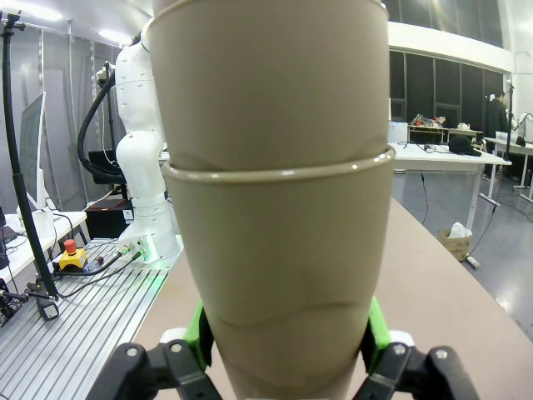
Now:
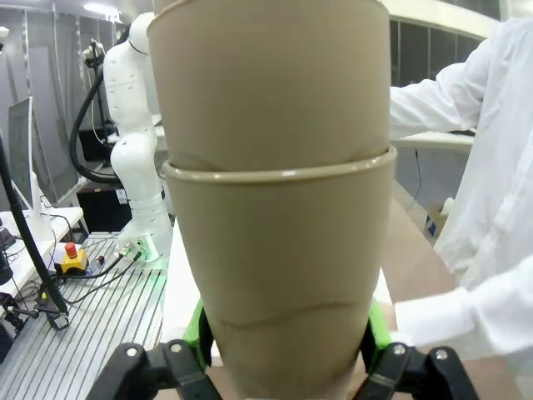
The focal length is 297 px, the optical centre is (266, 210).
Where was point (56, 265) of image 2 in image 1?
[54, 263]
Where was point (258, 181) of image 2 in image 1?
moved
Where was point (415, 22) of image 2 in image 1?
[421, 54]
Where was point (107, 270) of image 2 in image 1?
[104, 267]
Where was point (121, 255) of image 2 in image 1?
[119, 253]
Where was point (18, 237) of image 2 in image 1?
[20, 232]
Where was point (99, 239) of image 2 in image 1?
[100, 243]
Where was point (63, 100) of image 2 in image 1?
[75, 123]
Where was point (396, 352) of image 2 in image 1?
on the gripper
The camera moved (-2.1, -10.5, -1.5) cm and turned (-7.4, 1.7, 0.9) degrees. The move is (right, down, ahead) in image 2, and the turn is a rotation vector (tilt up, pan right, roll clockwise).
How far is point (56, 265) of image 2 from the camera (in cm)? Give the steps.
Match in image 1: (54, 263)
Lens distortion: too large to triangulate
Depth by eye ≈ 82.5 cm
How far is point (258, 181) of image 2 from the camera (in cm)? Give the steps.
Match in image 1: it moved, so can't triangulate
Depth by eye ≈ 6.4 cm
